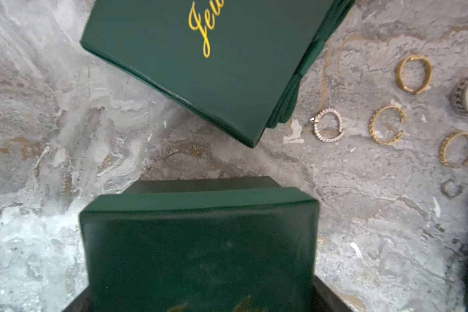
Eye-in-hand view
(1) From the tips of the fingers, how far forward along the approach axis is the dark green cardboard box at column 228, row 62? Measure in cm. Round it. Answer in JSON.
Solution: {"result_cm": 4}
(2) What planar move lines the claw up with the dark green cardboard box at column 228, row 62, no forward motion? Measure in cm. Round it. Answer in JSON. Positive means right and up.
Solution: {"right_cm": 1, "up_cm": 8}
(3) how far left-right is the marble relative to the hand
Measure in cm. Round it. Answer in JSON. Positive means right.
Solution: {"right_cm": -10}
